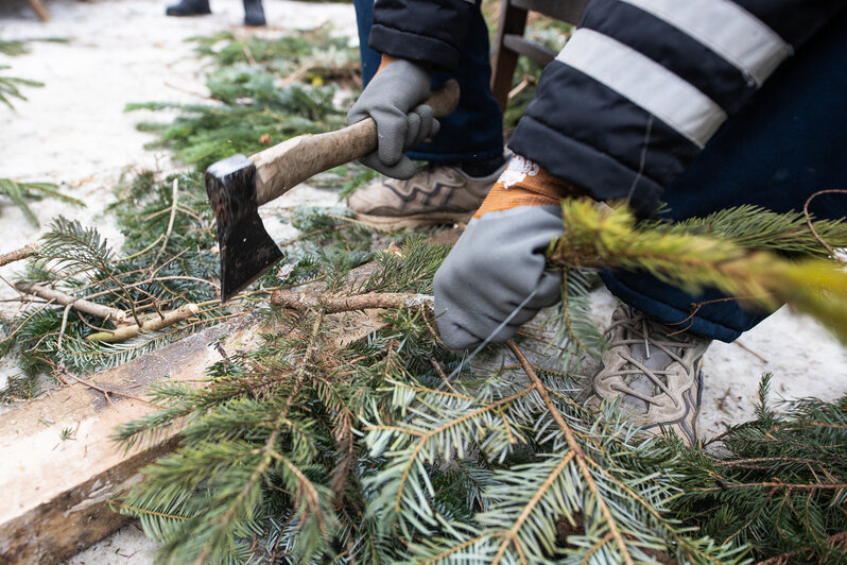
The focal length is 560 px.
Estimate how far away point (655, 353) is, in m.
0.682
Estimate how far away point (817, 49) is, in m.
0.518
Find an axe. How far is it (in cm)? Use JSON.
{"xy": [274, 182], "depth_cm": 59.7}
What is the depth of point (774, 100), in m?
0.551
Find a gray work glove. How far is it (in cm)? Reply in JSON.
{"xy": [497, 275], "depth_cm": 48.8}
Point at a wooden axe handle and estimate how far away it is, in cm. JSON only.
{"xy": [327, 150], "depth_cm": 65.3}
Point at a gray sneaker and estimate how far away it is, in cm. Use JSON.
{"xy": [424, 198], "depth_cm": 103.5}
